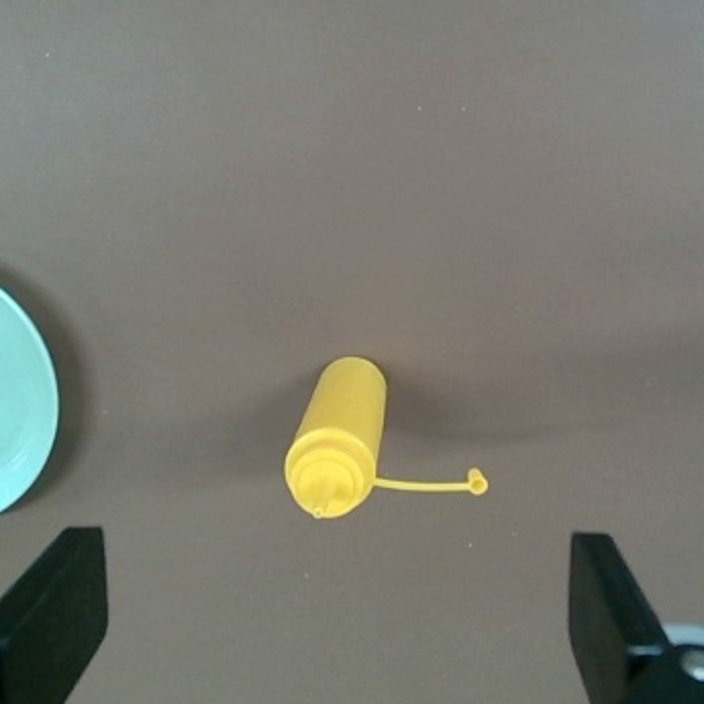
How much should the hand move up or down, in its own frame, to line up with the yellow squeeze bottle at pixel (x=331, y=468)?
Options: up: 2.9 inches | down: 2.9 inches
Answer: down: 2.9 inches
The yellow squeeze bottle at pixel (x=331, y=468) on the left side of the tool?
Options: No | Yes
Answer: Yes
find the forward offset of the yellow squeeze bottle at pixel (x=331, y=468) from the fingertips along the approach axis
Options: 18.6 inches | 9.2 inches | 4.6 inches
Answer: 9.2 inches
